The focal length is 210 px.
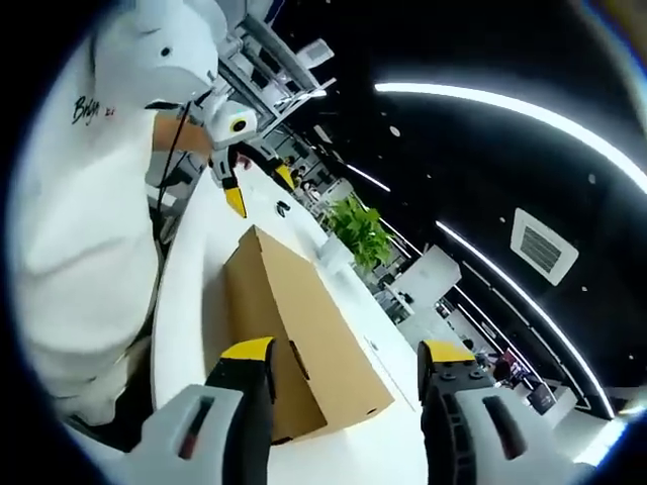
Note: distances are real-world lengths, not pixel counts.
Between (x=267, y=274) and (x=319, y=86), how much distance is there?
91.60 inches

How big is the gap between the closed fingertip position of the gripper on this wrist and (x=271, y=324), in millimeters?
106

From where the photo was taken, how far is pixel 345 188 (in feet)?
17.259

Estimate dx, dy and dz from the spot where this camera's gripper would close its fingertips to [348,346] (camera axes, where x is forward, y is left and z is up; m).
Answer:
(0.129, 0.001, -0.075)

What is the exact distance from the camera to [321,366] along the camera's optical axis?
0.175 meters

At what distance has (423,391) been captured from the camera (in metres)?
0.076

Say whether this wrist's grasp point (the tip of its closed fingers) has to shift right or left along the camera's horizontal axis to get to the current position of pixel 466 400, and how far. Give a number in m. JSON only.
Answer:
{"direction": "right", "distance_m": 0.032}

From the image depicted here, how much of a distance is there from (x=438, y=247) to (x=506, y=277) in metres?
2.113

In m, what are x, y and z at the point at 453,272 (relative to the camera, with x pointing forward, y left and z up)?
(4.764, -2.829, -0.648)

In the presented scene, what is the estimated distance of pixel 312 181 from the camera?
17.404 ft

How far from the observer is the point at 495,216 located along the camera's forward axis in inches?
96.55

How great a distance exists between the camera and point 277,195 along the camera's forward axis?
1.359 m

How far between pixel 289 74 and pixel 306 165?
133.98 inches

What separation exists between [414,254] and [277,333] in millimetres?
5200

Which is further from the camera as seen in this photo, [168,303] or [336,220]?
[336,220]

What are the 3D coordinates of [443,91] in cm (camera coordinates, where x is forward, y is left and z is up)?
(147.4, -100.1, 150.6)

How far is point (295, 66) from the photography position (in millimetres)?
1634

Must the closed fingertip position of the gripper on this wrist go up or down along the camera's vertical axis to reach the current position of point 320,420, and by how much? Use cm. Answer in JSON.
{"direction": "down", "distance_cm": 7.3}

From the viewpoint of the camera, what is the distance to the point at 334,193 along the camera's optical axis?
5.255m

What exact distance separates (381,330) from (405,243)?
4.492m

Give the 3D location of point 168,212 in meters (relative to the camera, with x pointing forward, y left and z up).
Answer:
(0.358, 0.385, 0.076)

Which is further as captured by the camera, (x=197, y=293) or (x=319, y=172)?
(x=319, y=172)

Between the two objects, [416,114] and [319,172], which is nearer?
[416,114]

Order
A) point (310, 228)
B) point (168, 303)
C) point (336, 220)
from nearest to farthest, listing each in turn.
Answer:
point (168, 303) < point (336, 220) < point (310, 228)

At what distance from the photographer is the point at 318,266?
33.67 inches

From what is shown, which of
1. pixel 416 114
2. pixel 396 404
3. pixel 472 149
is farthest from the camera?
pixel 416 114

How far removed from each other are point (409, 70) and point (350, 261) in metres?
2.389
